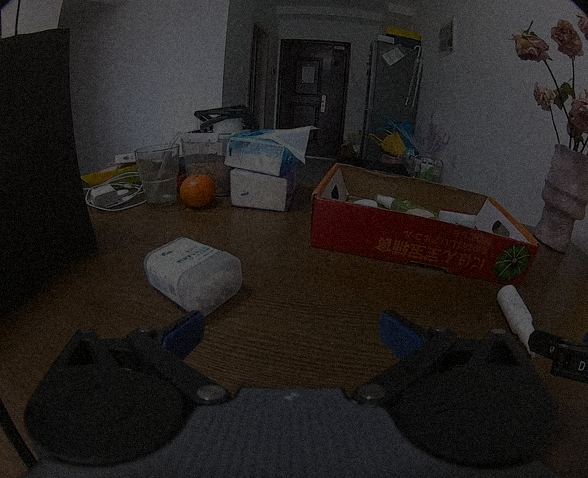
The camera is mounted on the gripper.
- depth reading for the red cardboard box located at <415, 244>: 31.9 cm.
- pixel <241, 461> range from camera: 3.8 cm.
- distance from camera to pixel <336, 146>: 449.6 cm.
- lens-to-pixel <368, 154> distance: 287.5 cm.
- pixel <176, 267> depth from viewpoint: 22.9 cm.
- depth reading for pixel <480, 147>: 124.9 cm.
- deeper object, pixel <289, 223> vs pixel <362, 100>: Pixel <362, 100>.
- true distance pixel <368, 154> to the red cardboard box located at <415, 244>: 283.6 cm.
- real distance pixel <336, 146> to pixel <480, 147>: 345.5 cm.
